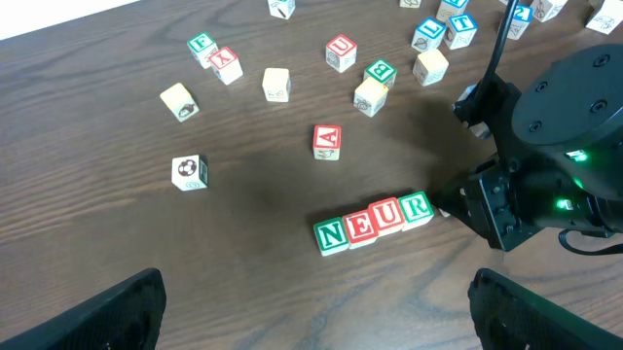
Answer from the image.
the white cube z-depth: 13.6 in
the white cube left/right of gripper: left
